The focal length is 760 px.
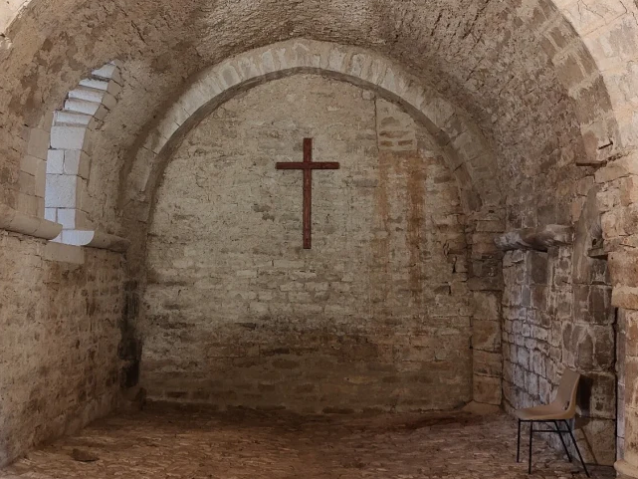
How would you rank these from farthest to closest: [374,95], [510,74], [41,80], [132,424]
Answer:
[374,95], [132,424], [510,74], [41,80]

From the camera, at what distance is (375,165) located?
7.32 meters

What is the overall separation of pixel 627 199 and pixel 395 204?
3687mm

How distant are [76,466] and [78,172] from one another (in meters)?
2.16

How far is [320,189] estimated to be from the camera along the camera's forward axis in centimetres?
733

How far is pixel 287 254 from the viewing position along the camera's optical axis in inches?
287

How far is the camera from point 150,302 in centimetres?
724

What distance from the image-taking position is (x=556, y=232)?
5194 mm

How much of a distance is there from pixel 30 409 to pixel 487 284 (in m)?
4.06

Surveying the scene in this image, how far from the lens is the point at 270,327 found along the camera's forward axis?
7.26m

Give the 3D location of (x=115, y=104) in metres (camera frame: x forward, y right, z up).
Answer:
(5.79, -1.59, 1.06)

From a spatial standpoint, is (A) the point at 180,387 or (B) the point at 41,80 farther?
(A) the point at 180,387

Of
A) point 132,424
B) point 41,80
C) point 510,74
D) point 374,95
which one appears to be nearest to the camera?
point 41,80

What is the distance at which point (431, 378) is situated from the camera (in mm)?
7207

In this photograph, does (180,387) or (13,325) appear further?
(180,387)

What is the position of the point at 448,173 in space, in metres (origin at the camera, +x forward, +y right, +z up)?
(7.27, 1.22, 0.63)

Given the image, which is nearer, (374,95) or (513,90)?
(513,90)

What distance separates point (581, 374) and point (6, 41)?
3.88 m

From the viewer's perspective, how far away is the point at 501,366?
6963mm

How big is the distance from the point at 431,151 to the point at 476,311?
1.54 metres

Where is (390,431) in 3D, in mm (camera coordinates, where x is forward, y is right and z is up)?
(6325, 570, -1547)

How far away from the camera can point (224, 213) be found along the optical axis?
7.29 meters

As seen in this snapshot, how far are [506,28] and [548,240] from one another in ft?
4.91
